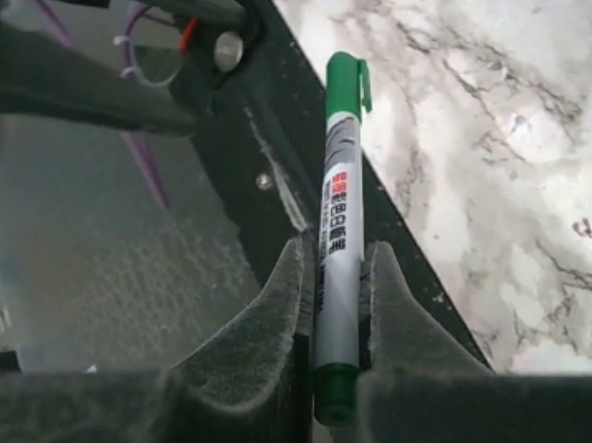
Pixel (88,323) closer than pixel (281,316)?
Options: Yes | No

No

how far pixel (424,339) from pixel (88,210)
Options: 0.303 m | 0.581 m | 0.158 m

0.581 m

What's the distance to pixel (9,255) from the camera position?
Options: 1.414 m | 0.761 m

0.761 m

Depth reading at pixel (225,359)?
Options: 0.186 m | 0.404 m | 0.086 m | 0.040 m

0.086 m

Along the viewing direction, how far away is pixel (424,339)?
Options: 0.022 m | 0.091 m | 0.036 m | 0.057 m

0.091 m

